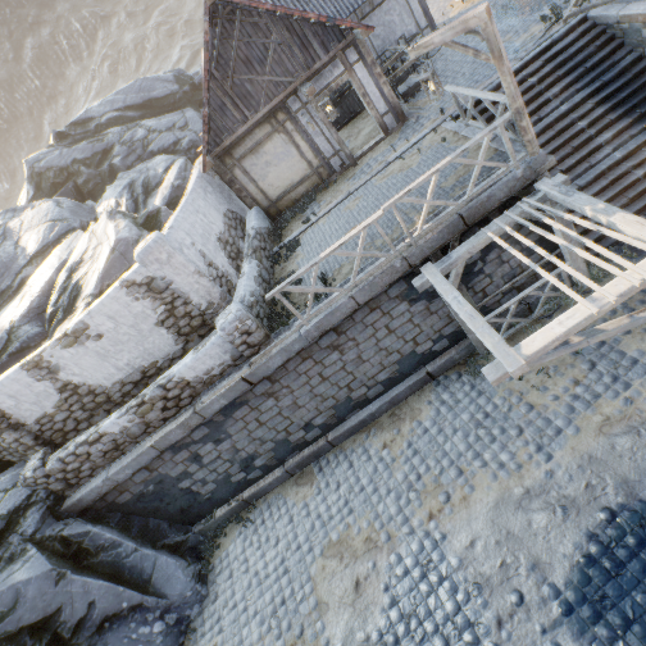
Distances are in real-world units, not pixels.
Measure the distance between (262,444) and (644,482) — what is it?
316 inches

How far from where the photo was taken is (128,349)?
1008 cm

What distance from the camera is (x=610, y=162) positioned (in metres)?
9.57

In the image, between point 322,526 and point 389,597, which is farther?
point 322,526

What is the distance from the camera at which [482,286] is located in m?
9.45

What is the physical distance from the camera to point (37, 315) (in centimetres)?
1514

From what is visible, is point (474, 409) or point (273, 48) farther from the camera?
point (273, 48)

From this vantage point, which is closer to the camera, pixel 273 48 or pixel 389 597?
pixel 389 597

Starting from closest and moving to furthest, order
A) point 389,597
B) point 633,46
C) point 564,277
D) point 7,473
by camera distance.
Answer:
1. point 389,597
2. point 564,277
3. point 633,46
4. point 7,473

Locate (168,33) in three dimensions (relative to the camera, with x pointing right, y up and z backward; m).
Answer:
(-24.58, 46.31, -63.39)

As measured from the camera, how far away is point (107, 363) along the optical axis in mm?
10188

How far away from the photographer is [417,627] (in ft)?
24.8

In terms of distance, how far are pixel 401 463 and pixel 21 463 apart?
10.1 meters

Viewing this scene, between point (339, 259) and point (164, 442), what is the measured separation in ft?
20.1

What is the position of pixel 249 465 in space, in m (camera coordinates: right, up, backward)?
(-1.91, -3.72, -11.21)

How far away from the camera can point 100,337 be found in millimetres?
9755

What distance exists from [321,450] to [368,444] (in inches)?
52.0

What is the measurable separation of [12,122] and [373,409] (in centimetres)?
9632

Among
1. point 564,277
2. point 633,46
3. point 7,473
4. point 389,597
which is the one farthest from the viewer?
point 7,473

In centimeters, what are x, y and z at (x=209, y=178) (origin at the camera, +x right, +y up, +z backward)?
(-349, 450, -1256)

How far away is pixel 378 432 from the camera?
1049 cm

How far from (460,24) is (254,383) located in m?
8.39

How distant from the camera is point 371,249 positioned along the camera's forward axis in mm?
9572
